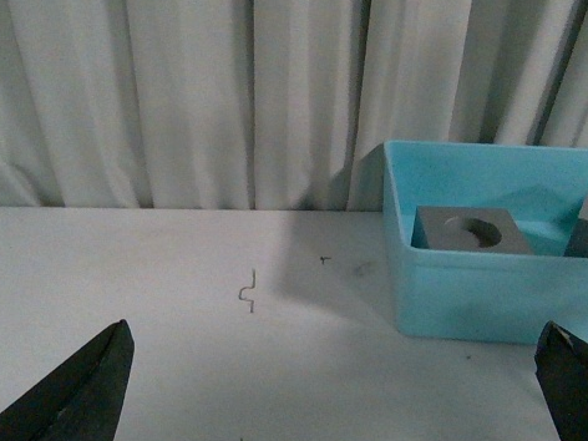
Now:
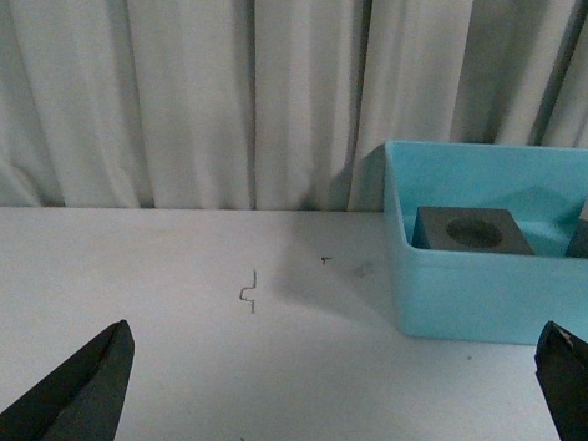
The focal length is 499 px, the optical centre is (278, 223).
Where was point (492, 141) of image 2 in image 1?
[491, 141]
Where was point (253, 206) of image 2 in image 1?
[252, 205]
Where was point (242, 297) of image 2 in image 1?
[241, 296]
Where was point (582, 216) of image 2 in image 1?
[581, 215]
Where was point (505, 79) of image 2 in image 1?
[504, 78]
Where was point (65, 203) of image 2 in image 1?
[64, 203]
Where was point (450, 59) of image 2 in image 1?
[449, 58]
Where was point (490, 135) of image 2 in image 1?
[489, 134]
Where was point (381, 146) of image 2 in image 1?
[380, 146]
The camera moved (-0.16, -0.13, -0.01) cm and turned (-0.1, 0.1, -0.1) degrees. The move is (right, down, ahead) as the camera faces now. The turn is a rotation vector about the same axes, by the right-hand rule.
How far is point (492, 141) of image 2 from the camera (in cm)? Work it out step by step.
Match in image 1: (491, 141)
Lens distortion: small
With the camera's turn undone = (491, 141) rotated by (0.1, -0.1, 0.1) degrees = (490, 141)
Parallax in x = 490 − 492 = -2 px, too small to triangulate
Estimated depth ≈ 60.0 cm
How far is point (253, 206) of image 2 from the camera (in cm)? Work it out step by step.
Match in image 1: (252, 205)
Lens distortion: small
With the camera's turn undone = (252, 205) rotated by (0.1, -0.1, 0.1) degrees = (251, 204)
Parallax in x = 251 − 253 = -2 px, too small to triangulate
Estimated depth ≈ 66.0 cm
